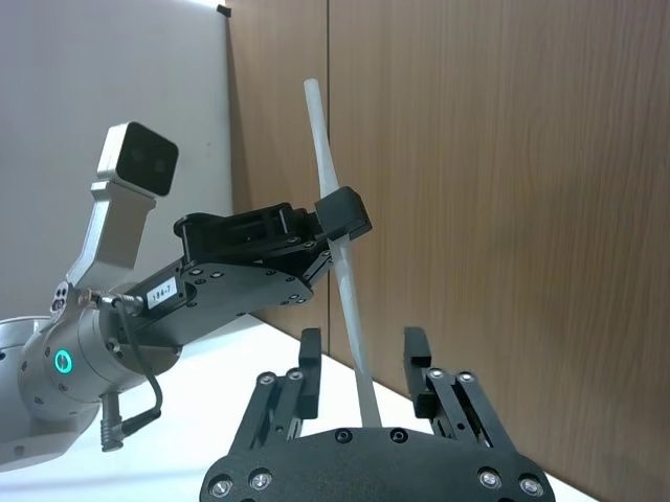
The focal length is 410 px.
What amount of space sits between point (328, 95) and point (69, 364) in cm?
53.4

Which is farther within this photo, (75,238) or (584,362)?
(75,238)

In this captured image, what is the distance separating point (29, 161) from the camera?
679 millimetres

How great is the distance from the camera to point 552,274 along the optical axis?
0.412 meters

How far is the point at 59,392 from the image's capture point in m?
0.226

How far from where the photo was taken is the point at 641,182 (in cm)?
34.4

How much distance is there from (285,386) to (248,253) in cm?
6.1

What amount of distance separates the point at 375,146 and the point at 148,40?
1.652 ft

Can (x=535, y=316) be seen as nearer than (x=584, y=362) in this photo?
No

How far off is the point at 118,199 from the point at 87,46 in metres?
0.612

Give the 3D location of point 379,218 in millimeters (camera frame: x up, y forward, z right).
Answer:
(48, 592, 61)

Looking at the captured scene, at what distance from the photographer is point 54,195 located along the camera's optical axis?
0.710m

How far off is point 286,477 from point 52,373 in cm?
19.6

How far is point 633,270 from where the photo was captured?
357mm

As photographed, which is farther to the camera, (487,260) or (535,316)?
(487,260)

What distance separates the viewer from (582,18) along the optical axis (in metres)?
0.362

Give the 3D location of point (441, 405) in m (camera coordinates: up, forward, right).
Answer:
(-0.048, 0.128, 0.032)

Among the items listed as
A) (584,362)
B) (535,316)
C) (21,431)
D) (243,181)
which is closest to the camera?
(21,431)

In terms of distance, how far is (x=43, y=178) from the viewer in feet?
2.280

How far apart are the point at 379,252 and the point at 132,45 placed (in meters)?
0.590

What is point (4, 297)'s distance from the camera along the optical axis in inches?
27.33

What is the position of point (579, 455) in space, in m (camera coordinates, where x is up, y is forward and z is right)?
(-0.209, 0.415, 0.247)

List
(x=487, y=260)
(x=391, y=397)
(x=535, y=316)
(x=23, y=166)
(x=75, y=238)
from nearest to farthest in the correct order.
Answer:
1. (x=535, y=316)
2. (x=487, y=260)
3. (x=391, y=397)
4. (x=23, y=166)
5. (x=75, y=238)
